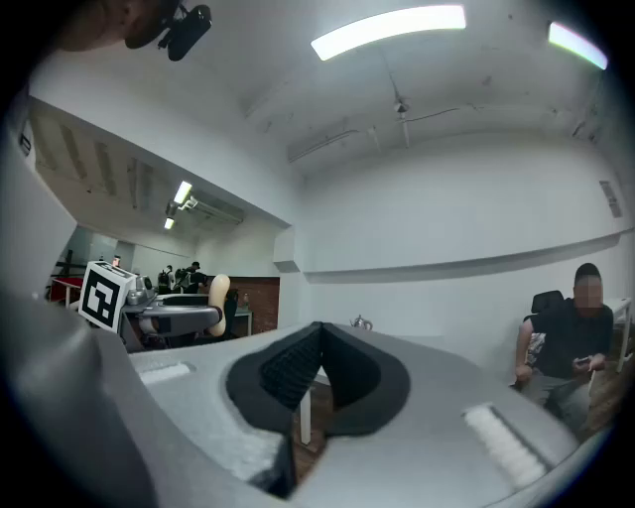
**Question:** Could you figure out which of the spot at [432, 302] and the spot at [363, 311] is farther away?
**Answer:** spot at [363, 311]

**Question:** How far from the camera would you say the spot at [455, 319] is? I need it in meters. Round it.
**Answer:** 1.1

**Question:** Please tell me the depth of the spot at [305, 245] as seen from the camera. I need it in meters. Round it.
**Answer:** 2.0

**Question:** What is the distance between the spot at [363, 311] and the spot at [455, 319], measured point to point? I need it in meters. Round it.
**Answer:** 1.0

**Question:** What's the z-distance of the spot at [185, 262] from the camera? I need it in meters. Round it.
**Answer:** 4.7

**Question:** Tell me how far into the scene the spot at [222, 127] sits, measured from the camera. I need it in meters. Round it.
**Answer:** 1.2

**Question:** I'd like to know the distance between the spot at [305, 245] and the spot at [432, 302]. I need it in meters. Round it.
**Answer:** 1.6

